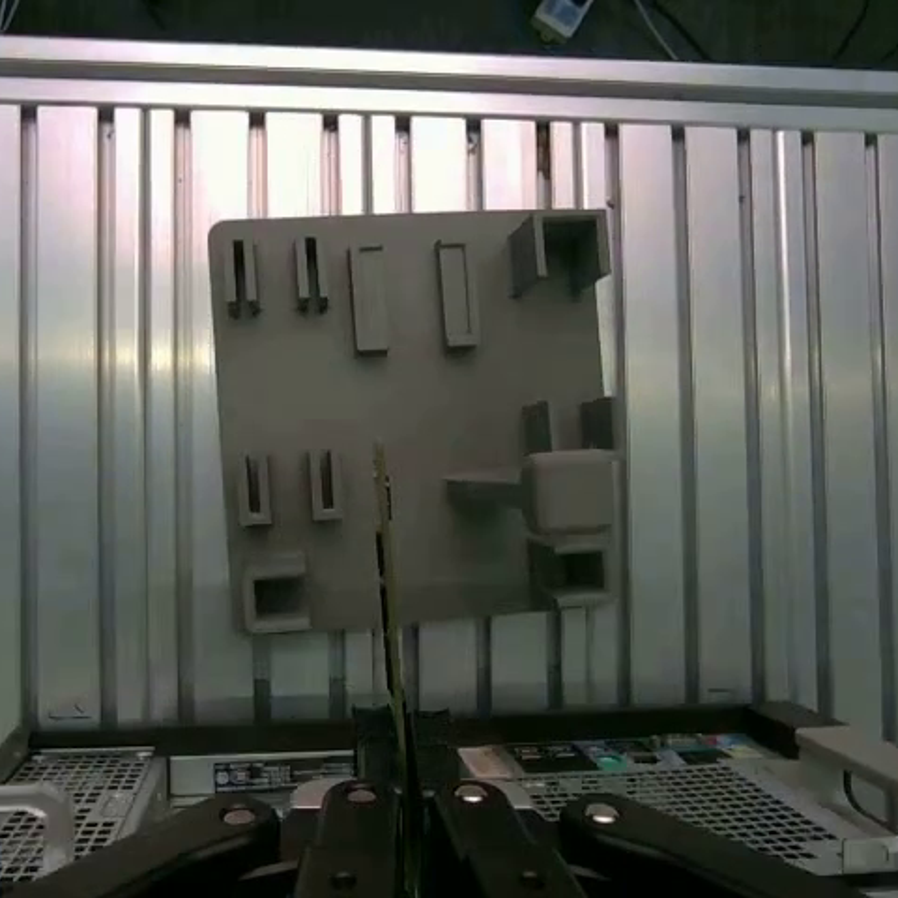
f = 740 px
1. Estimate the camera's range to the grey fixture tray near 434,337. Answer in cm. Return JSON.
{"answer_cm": 39.3}
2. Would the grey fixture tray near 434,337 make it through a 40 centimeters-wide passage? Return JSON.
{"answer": true}
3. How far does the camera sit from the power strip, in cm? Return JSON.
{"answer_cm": 125.3}
